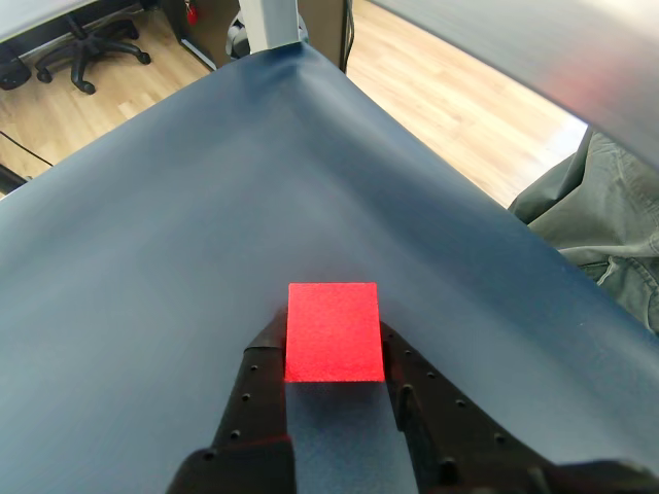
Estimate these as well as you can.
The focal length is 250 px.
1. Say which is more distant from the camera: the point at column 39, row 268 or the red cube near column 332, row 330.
The point at column 39, row 268
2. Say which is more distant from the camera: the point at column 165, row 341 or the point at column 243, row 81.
The point at column 243, row 81
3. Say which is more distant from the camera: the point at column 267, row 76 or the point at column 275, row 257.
The point at column 267, row 76
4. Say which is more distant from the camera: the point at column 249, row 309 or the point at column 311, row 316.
The point at column 249, row 309
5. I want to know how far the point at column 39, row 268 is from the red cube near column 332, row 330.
18.9 cm
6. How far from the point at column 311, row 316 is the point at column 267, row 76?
20.7 cm
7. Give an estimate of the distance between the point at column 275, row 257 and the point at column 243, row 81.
16.1 cm
